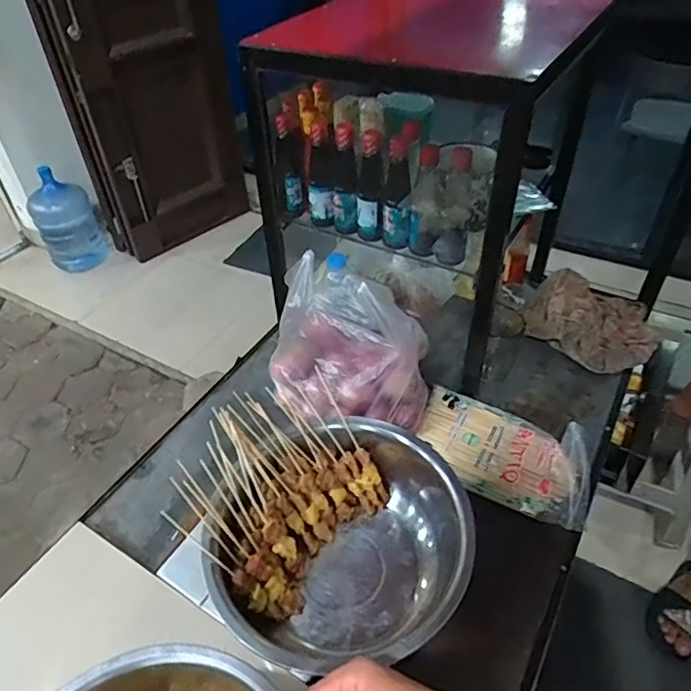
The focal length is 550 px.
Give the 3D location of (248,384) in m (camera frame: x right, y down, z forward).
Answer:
(-0.165, 0.065, 0.925)

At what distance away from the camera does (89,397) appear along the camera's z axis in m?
2.163

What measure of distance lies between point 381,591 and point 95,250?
95.55 inches

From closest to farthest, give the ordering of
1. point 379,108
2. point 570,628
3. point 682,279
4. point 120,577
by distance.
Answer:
point 120,577 < point 379,108 < point 570,628 < point 682,279

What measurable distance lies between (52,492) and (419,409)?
155.9 cm

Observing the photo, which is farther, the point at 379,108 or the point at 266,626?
the point at 379,108

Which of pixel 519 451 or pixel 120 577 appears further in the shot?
pixel 519 451

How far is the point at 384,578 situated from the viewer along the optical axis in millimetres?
692

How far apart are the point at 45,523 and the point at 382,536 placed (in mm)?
1511

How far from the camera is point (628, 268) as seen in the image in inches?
99.36

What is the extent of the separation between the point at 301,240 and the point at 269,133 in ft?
0.580

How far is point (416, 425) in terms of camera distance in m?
0.847

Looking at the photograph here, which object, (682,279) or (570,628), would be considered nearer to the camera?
(570,628)

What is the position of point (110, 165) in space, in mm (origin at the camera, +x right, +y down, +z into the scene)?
(-1022, -785, 2341)

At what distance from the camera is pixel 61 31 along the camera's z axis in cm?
196.6

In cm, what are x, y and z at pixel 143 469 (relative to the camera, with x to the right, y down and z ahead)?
(-30.5, 18.7, 82.8)

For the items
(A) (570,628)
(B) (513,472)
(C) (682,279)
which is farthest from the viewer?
(C) (682,279)

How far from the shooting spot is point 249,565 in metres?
0.644

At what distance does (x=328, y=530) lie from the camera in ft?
2.372

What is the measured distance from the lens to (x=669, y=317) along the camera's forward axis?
235.7cm

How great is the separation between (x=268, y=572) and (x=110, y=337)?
1990mm

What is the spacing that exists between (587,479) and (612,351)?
29.2 cm

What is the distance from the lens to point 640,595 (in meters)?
1.472
